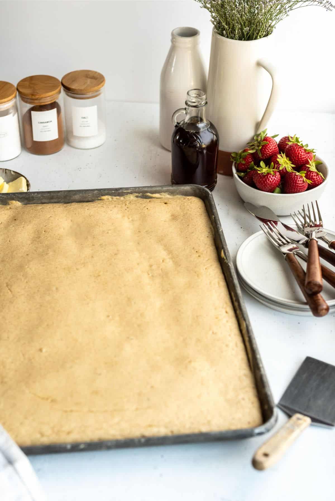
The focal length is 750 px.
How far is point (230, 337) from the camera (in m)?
0.937
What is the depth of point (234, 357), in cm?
91.6
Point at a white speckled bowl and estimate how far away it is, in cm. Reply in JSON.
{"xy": [280, 199], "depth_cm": 113.4}
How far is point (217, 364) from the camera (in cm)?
91.1
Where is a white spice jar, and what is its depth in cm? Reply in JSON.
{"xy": [85, 109], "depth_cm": 127.7}
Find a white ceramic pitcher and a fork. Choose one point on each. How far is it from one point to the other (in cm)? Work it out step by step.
White ceramic pitcher: pixel (239, 92), depth ≈ 118.2 cm
Fork: pixel (296, 269), depth ≈ 103.3 cm
Difference in the image plane ≈ 28.4 cm
Depth difference = 118.2 - 103.3 = 14.9 cm
Total distance = √(difference in the image plane² + depth difference²) = √(28.4² + 14.9²) = 32.1 cm
